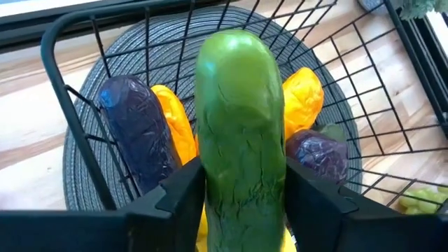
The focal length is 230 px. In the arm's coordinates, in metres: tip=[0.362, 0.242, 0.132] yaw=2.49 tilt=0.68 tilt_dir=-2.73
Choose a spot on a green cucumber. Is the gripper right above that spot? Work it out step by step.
Green cucumber: at (241, 133)
Where the gripper would land: (246, 167)
Gap right in the image ≈ -0.014 m
Gap up in the image ≈ 0.010 m
Image right, in the arm's axes = (cos(yaw), sin(yaw)) = (cos(2.49), sin(2.49)) = (-0.795, 0.606)
Image up, in the arm's axes = (-sin(yaw), cos(yaw)) = (-0.606, -0.795)
Move = gap right × image right + gap up × image up = -0.014 × (-0.795, 0.606) + 0.010 × (-0.606, -0.795) = (0.005, -0.016) m
Goal = tip + move = (0.362, 0.242) + (0.005, -0.016) = (0.367, 0.226) m
Distance to move = √(0.005² + (-0.016)²) = 0.017 m
Lined up (within 0.02 m)? 0.017 < 0.02, so yes
